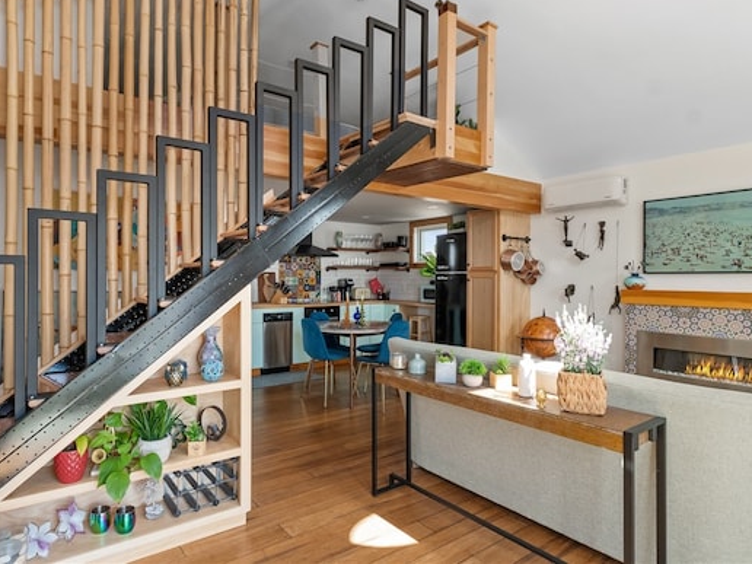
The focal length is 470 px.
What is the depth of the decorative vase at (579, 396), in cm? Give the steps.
Edge pixels: (557, 393), (607, 393)
Physical span ≈ 20.7 cm
Span in pixels = 607 − 557 = 50 px
Depth = focal length × physical span / span in pixels = 470 × 20.7 / 50 = 194.6 cm
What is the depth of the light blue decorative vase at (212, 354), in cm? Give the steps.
Edge pixels: (207, 328), (213, 382)
Physical span ≈ 27.7 cm
Span in pixels = √((213 − 207)² + (382 − 328)²) = 54 px
Depth = focal length × physical span / span in pixels = 470 × 27.7 / 54 = 241.1 cm
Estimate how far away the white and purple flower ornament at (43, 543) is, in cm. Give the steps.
Edge pixels: (42, 523), (42, 558)
Physical span ≈ 14.8 cm
Span in pixels = 558 − 523 = 35 px
Depth = focal length × physical span / span in pixels = 470 × 14.8 / 35 = 198.7 cm
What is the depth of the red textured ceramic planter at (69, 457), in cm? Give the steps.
Edge pixels: (76, 438), (76, 482)
Physical span ≈ 19.1 cm
Span in pixels = 482 − 438 = 44 px
Depth = focal length × physical span / span in pixels = 470 × 19.1 / 44 = 204.0 cm
